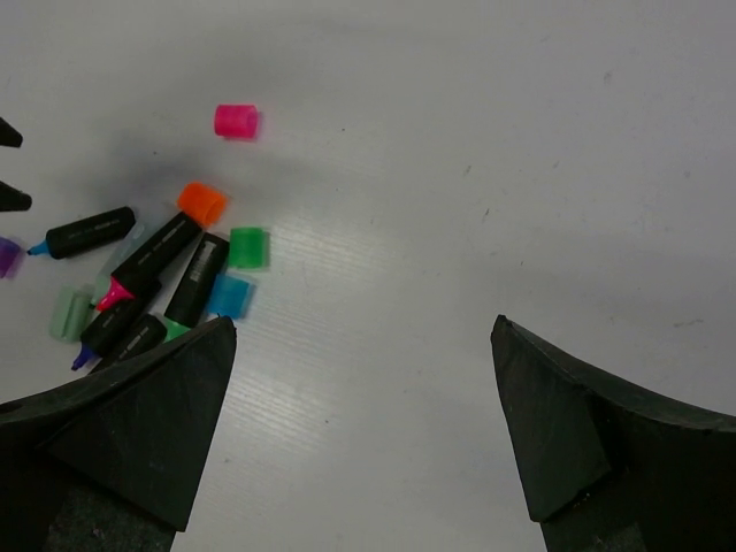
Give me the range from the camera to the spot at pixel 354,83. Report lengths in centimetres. 36.0 cm.
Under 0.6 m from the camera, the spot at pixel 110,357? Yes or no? Yes.
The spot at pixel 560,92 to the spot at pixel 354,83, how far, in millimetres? 157 mm.
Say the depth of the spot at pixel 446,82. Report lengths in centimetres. 34.6 cm.
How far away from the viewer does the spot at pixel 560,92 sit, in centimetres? 32.9 cm.
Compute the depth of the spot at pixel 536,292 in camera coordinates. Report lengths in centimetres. 31.6 cm.
